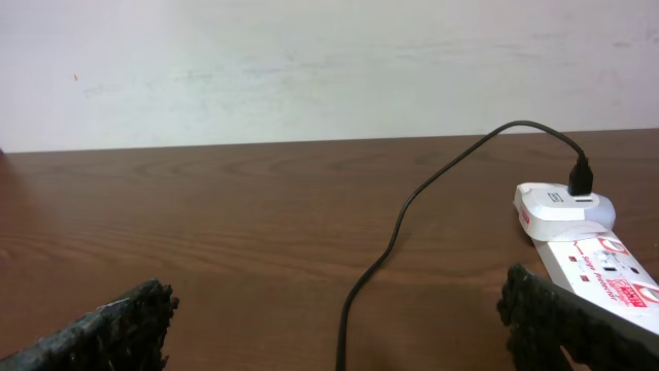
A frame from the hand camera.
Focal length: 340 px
(1) How much is the distance from the white wall at <310, 62> to the spot at <95, 246>?
A) 423 millimeters
B) 675 millimeters
Solution: A
(2) How much is the distance from the spot at <387, 186> to the spot at <120, 15>?
A) 568 millimeters
B) 909 millimeters
Solution: A
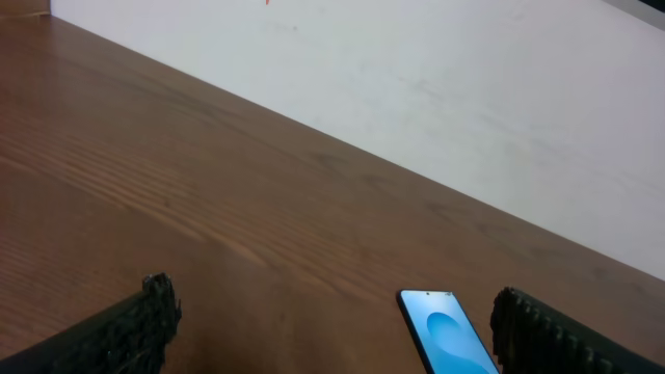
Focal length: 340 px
(3) How much is the distance from the white wall at <436, 94> to the spot at <54, 308>?
A) 782 millimeters
B) 373 millimeters
C) 540 millimeters
D) 258 millimeters
Solution: C
(4) How much is the distance from the spot at <12, 183> to the spot at <353, 26>?
A) 660 millimeters
B) 457 millimeters
Solution: B
